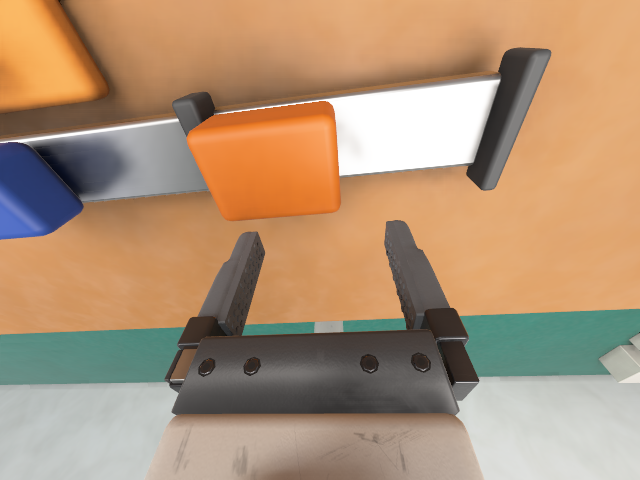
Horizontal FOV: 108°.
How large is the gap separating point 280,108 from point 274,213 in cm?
5.7

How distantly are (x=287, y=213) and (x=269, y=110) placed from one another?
0.056 meters

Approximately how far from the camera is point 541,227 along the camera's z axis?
23.0 centimetres

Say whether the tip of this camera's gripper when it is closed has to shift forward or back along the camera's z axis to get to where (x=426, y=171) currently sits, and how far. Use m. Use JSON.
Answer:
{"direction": "forward", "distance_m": 0.064}

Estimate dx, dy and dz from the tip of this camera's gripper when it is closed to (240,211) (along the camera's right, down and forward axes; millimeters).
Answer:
(-48, -16, 8)

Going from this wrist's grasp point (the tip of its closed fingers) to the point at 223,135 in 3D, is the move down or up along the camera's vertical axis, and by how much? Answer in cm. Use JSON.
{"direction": "up", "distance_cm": 4.8}

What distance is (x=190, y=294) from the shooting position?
317 mm

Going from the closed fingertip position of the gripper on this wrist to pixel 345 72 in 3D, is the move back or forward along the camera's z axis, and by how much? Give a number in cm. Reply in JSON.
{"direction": "forward", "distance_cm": 2.1}

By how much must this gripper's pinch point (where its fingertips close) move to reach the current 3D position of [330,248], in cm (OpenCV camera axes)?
(1.0, 1.1, 12.5)

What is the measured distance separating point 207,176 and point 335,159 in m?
0.069

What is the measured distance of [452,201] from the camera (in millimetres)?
213

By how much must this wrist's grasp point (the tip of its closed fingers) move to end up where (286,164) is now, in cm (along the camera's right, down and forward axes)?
(-1.8, -3.7, -1.2)

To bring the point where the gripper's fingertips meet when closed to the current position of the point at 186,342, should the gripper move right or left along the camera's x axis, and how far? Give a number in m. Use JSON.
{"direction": "left", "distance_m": 0.046}

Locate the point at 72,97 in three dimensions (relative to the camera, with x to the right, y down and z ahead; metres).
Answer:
(-0.155, -0.090, 0.146)

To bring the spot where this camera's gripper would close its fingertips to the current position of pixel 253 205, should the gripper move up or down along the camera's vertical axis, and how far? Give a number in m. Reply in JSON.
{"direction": "up", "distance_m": 0.019}

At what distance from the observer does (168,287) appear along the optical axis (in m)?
0.308

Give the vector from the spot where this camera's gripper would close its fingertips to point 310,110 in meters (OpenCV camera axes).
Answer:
(-0.006, -0.062, -0.016)

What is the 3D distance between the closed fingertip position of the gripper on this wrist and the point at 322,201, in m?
0.021

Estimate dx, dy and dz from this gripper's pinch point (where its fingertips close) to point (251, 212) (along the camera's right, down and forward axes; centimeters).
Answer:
(-4.2, -1.5, 0.8)

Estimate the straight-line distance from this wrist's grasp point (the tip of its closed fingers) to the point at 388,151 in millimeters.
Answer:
80
